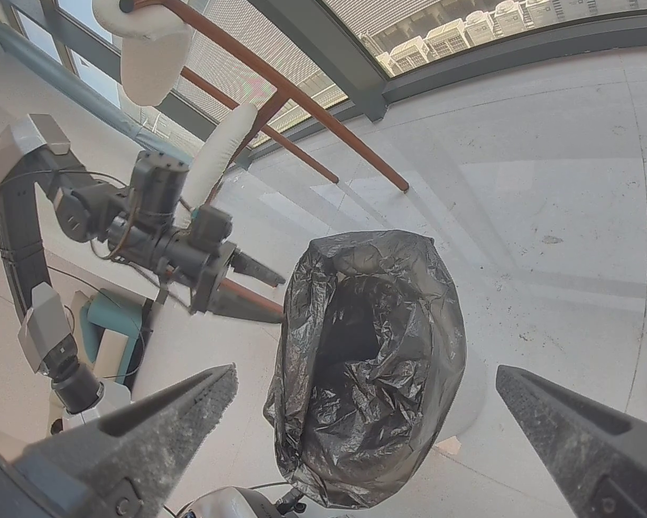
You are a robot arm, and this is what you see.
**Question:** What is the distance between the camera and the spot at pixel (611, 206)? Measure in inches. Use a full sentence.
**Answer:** The distance between the lens and the spot at pixel (611, 206) is 11.3 inches.

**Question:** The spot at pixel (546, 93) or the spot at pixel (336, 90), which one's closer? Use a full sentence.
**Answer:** From the camera's viewpoint, the closer of the spot at pixel (336, 90) and the spot at pixel (546, 93) is the spot at pixel (546, 93).

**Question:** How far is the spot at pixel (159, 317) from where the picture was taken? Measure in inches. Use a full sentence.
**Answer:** From where the picture was taken, the spot at pixel (159, 317) is about 97.0 inches away.

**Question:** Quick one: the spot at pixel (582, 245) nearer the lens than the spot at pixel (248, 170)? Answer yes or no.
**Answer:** yes

